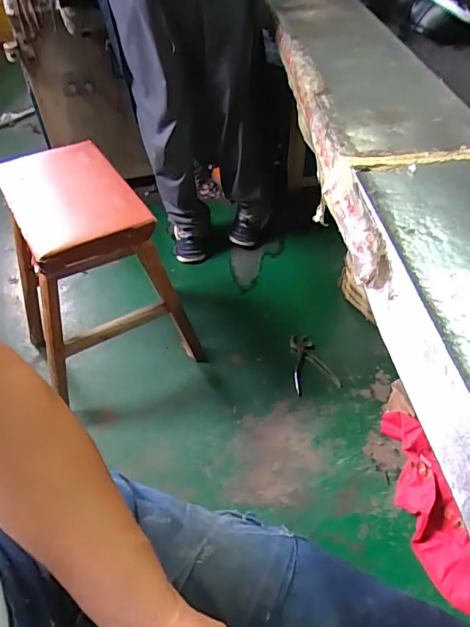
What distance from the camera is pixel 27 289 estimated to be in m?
1.122

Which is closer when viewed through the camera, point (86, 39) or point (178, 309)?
point (178, 309)

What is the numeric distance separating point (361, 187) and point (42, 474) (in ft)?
1.493

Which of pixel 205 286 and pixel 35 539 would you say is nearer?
pixel 35 539

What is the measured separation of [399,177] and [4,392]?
1.639 ft

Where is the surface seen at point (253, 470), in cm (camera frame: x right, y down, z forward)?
(4.1, 34.6, 99.5)

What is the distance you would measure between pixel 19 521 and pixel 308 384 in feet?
2.926

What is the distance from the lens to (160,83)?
129.6cm

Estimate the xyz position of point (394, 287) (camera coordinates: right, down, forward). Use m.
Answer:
(0.160, -0.026, 0.452)

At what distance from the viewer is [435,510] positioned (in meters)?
0.915

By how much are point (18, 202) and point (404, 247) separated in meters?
0.832

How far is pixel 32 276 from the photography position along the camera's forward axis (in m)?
1.090

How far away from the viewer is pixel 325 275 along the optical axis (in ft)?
4.521

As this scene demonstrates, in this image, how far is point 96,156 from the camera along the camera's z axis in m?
1.037

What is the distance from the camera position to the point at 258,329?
1.270 meters

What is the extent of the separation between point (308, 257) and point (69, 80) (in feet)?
3.391

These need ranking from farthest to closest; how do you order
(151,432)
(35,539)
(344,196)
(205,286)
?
1. (205,286)
2. (151,432)
3. (344,196)
4. (35,539)

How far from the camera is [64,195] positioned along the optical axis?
93.4 centimetres

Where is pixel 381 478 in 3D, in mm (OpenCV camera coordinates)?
(317, 357, 975)

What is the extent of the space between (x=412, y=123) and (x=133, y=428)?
831 mm

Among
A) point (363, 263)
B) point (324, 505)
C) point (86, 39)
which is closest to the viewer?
point (363, 263)

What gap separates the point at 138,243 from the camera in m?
0.836
